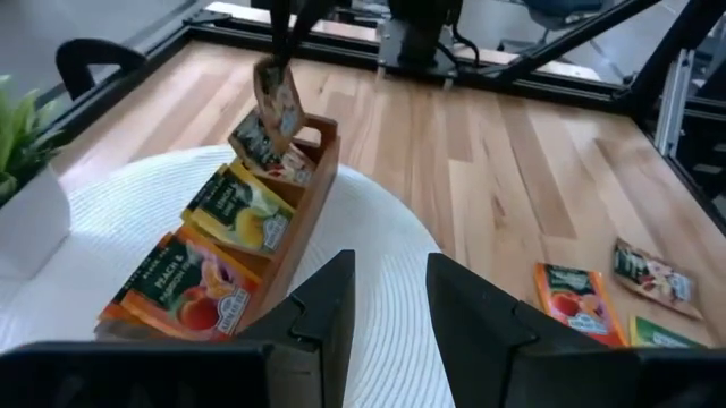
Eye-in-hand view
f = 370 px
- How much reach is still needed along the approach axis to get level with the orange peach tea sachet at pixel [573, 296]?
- Around 178 mm.
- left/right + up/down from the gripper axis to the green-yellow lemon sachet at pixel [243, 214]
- Left: 103 mm and down: 45 mm.
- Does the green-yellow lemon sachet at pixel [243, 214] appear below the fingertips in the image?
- No.
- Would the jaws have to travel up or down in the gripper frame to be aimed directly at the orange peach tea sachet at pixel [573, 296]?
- Down.
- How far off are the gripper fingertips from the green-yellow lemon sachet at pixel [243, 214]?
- Around 198 mm.
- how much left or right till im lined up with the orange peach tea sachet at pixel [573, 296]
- Right: 171 mm.
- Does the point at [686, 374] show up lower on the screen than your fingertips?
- Yes.
